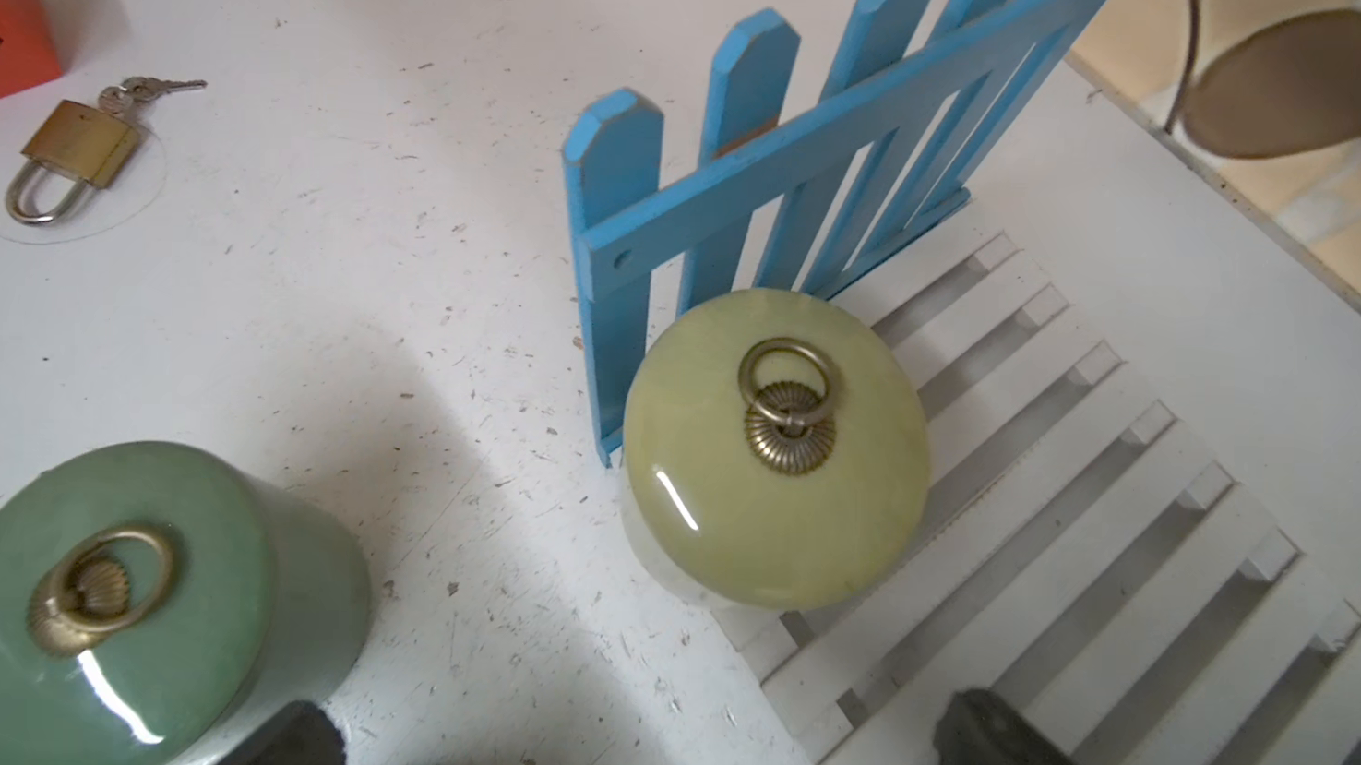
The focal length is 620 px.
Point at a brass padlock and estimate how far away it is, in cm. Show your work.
Position in the image: (82, 145)
Endpoints: (31, 139), (94, 187)
Size in the image = sqrt((94 - 31)^2 + (187 - 139)^2) = 79 px
True size ≈ 3.6 cm
Distance from the camera = focal length * true size / size in the image = 620 * 3.6 / 79 = 28.3 cm
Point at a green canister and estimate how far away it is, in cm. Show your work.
Position in the image: (156, 594)
Endpoints: (75, 459), (196, 744)
Size in the image = sqrt((196 - 75)^2 + (744 - 459)^2) = 310 px
True size ≈ 7.6 cm
Distance from the camera = focal length * true size / size in the image = 620 * 7.6 / 310 = 15.2 cm
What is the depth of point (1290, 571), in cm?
26.1
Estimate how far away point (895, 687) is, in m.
0.23
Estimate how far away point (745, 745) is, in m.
0.23
